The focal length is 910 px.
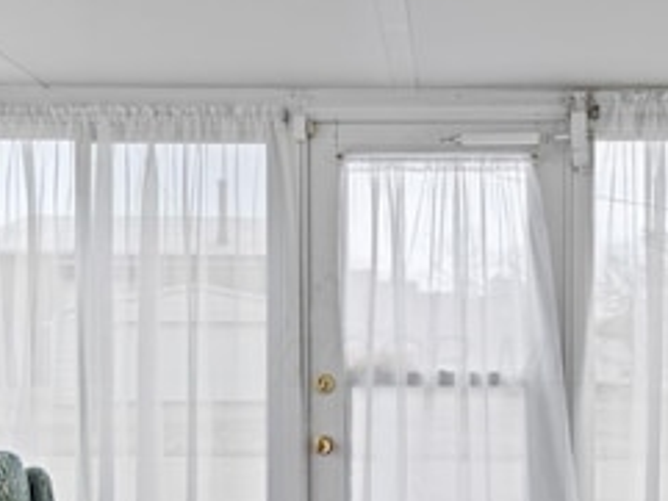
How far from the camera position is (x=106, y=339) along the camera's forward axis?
3420mm

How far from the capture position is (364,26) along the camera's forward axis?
9.14ft

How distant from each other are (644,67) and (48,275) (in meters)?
2.25

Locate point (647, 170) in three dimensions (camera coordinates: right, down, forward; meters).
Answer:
(1.14, -0.29, 3.21)

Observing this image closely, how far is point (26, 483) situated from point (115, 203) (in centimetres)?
108

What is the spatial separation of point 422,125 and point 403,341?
2.66 ft

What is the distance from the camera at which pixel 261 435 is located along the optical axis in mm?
3346

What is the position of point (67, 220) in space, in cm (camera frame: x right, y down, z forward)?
(-95, -10, 351)

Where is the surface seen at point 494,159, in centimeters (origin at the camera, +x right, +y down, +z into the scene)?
(59, -33, 330)

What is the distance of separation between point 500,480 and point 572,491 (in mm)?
262

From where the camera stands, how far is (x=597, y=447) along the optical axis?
124 inches

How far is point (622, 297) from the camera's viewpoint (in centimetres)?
320

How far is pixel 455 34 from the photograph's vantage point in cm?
282

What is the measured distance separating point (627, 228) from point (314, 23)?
52.2 inches

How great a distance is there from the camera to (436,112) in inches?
134

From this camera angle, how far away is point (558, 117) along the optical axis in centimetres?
334

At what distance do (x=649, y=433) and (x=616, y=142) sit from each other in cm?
107

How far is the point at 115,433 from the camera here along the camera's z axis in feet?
11.1
